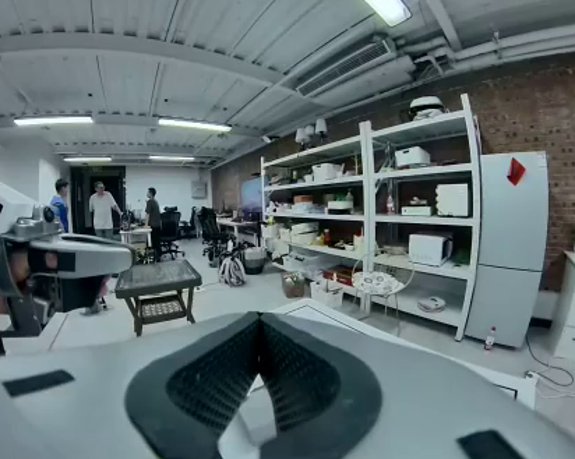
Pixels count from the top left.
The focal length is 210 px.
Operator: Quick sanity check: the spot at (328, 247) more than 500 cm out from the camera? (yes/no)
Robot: no
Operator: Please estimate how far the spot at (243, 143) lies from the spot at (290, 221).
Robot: 299 cm
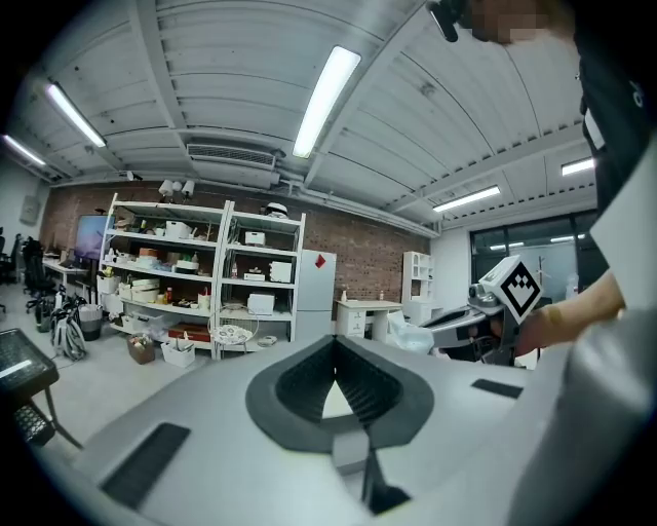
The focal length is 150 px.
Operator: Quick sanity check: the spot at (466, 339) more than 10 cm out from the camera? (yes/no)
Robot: yes
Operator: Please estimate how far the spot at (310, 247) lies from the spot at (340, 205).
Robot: 92 cm
